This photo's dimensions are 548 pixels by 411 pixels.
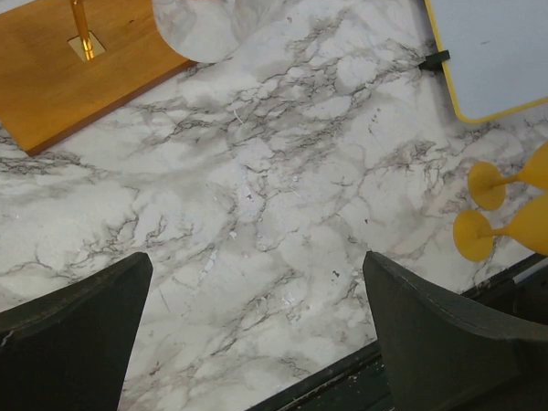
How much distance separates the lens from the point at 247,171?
1.343ft

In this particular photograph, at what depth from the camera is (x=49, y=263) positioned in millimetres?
327

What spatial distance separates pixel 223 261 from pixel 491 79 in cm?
42.8

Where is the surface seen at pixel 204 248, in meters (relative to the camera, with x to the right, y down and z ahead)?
(-0.074, 0.046, 0.377)

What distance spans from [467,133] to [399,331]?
1.711ft

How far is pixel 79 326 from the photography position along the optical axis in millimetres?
93

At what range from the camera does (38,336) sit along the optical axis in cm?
7.7

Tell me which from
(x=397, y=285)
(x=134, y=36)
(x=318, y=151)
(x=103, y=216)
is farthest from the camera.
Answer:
(x=318, y=151)

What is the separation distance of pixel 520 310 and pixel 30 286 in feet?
1.941

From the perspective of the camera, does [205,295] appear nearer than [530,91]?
Yes

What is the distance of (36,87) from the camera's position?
0.332 meters

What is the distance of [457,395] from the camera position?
74mm

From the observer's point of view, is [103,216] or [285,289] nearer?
[103,216]

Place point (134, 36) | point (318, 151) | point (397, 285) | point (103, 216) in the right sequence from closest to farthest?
point (397, 285)
point (103, 216)
point (134, 36)
point (318, 151)

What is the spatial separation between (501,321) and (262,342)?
33.2 cm

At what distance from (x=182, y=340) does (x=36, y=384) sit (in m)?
0.296

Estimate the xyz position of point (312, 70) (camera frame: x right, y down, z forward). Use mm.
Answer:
(50, -174, 465)

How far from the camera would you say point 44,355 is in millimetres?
79

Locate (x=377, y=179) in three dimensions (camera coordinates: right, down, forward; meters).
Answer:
(0.135, -0.034, 0.468)

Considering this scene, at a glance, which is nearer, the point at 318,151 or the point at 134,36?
the point at 134,36

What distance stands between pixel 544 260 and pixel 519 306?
11.1 cm

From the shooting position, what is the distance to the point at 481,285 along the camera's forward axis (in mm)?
499

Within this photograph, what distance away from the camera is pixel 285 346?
1.271 ft
